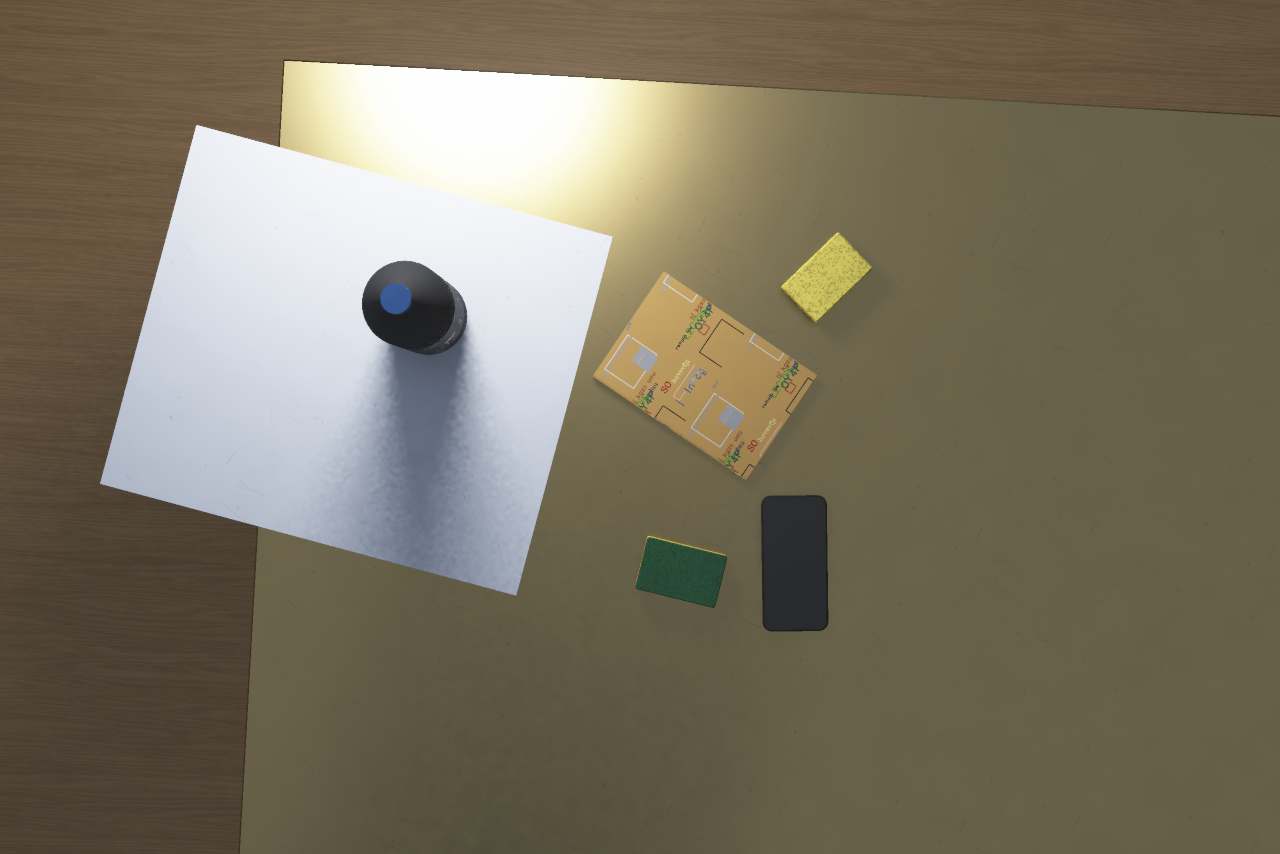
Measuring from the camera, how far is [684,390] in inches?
90.01

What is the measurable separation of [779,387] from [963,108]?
14.99 inches

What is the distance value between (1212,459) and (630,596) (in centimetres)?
67.9

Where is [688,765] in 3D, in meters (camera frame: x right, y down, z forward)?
(0.055, 0.385, 2.297)

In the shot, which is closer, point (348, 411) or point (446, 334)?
point (446, 334)

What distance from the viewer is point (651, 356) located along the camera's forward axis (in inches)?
90.01

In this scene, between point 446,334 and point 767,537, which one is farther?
point 767,537

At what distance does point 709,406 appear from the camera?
90.00 inches

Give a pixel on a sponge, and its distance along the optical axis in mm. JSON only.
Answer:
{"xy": [681, 571], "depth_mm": 2266}

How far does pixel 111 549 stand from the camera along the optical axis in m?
3.19

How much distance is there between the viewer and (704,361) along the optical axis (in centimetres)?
228.6

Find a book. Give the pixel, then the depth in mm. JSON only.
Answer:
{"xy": [704, 375], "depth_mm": 2286}

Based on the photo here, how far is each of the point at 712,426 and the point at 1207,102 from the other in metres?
1.32

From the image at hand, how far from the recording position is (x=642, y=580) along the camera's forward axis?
226.6 centimetres

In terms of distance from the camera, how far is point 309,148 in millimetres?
2298

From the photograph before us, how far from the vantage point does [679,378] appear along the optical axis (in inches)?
90.01

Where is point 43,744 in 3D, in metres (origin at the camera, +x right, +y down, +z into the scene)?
(-0.940, 0.501, 3.188)

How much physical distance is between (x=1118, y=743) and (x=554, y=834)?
64.9 centimetres
